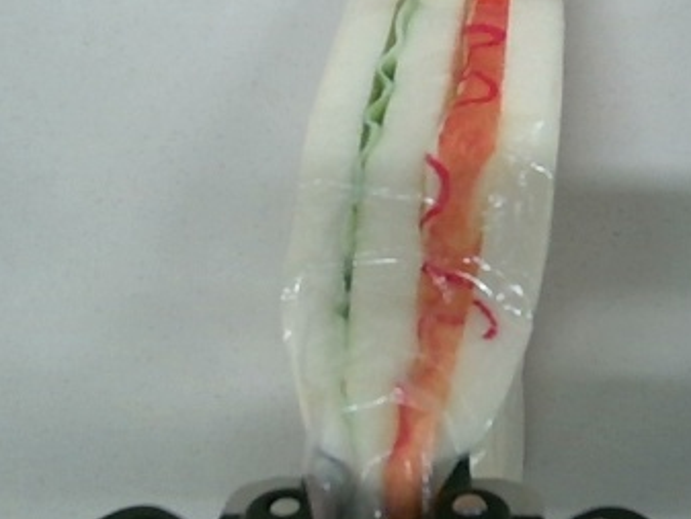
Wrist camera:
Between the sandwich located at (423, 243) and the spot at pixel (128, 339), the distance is 136 millimeters.
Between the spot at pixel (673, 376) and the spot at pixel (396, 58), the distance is 129 millimeters.
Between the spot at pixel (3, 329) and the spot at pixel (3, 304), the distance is 8 millimeters.
